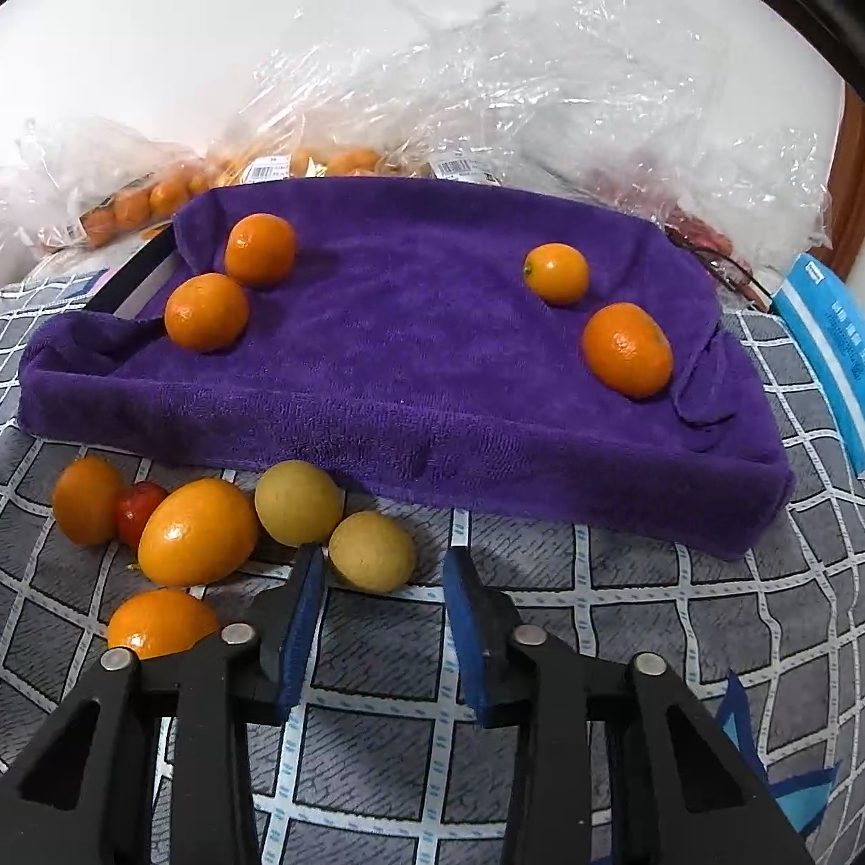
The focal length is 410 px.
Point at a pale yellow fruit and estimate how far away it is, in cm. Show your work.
Position in the image: (296, 497)
Edges: (256, 508), (343, 497)
Apparent size = sqrt((343 - 256)^2 + (508 - 497)^2) = 88 px
Physical size ≈ 2.7 cm
Depth = focal length * physical size / apparent size = 410 * 2.7 / 88 = 12.6 cm
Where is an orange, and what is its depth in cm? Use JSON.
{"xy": [625, 346], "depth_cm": 13.9}
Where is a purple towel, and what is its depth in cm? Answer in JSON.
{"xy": [403, 364], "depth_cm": 17.0}
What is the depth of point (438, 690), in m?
0.104
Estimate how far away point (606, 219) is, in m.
0.205
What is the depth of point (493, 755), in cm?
9.0
